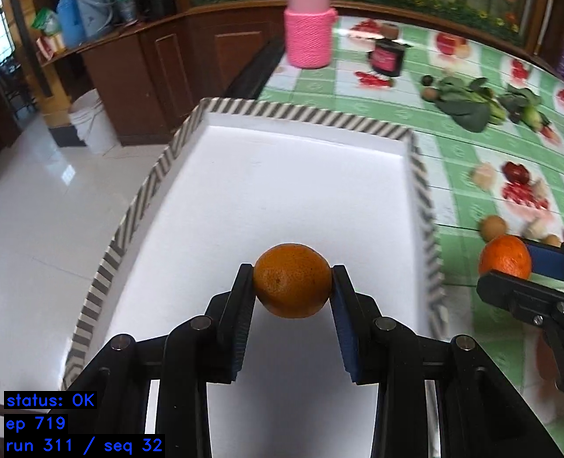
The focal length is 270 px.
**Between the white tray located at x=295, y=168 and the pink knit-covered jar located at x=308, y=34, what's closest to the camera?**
white tray

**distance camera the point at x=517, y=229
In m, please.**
0.208

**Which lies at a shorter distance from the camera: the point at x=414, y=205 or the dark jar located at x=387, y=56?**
point at x=414, y=205

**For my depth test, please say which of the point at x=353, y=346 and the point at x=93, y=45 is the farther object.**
point at x=93, y=45

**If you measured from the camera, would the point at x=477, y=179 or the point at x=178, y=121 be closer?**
point at x=477, y=179

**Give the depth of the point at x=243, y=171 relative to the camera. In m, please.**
0.244

